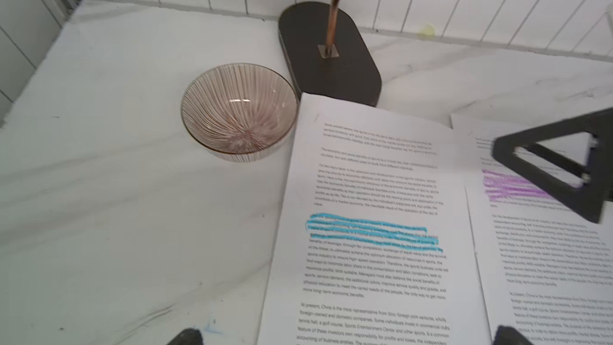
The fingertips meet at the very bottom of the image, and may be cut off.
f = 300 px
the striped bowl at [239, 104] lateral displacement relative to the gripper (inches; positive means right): -4.5
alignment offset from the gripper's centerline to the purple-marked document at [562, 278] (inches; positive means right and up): (9.7, -6.4)
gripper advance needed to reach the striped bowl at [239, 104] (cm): 27.9
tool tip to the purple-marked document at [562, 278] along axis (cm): 18.6
